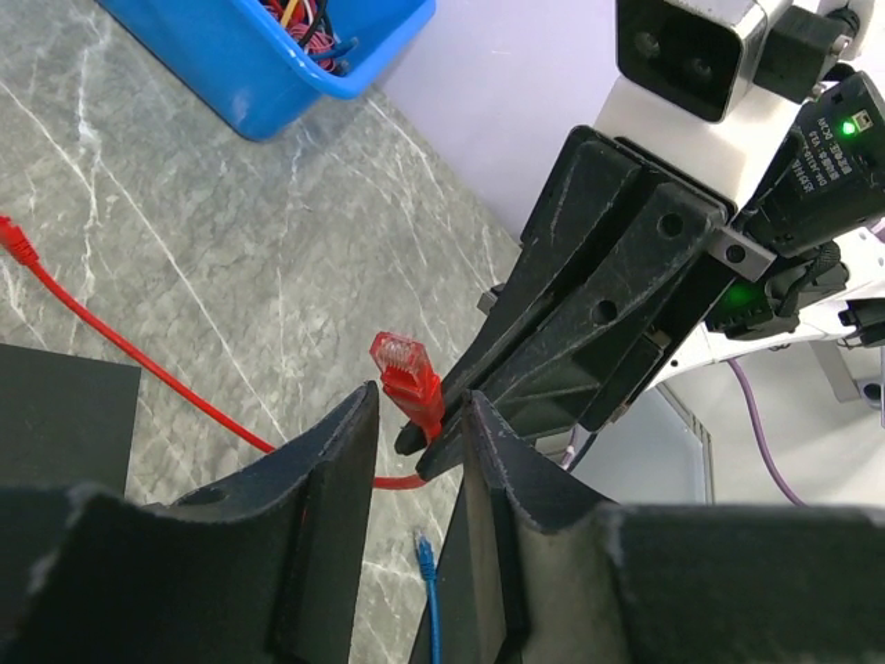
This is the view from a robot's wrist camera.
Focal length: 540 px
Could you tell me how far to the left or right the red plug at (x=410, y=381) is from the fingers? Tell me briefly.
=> Estimate: 0.2 centimeters left.
